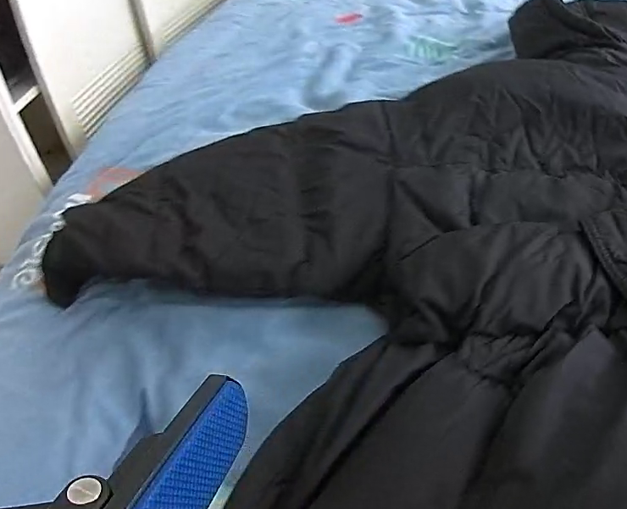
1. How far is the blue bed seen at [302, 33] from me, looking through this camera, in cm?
Depth: 77.5 cm.
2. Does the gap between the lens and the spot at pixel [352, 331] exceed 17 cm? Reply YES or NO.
YES.
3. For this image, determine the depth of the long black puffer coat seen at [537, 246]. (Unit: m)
It's roughly 0.310 m from the lens.
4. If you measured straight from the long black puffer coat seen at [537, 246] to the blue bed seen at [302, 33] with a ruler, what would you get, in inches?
~23.7 in
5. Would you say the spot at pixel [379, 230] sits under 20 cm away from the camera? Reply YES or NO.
NO.
